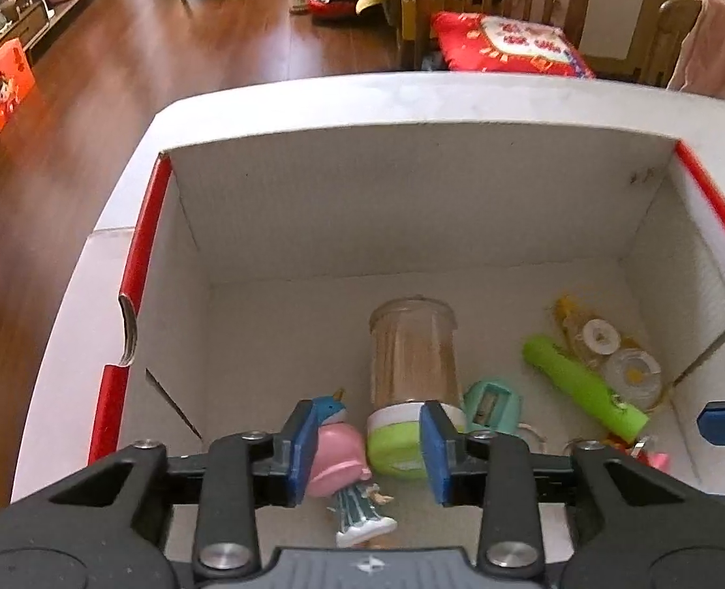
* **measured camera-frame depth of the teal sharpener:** 23 centimeters
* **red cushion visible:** yep
